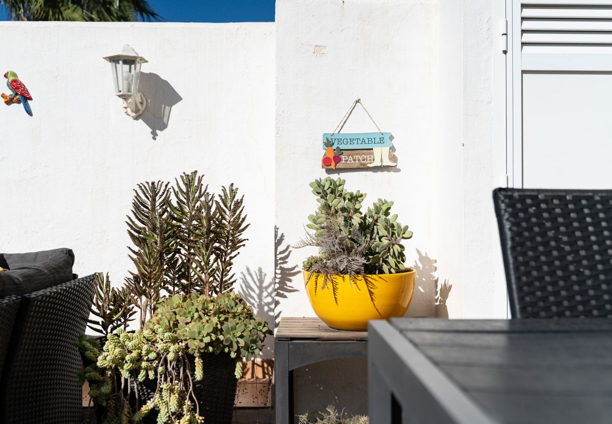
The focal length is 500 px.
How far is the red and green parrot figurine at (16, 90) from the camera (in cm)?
279.7
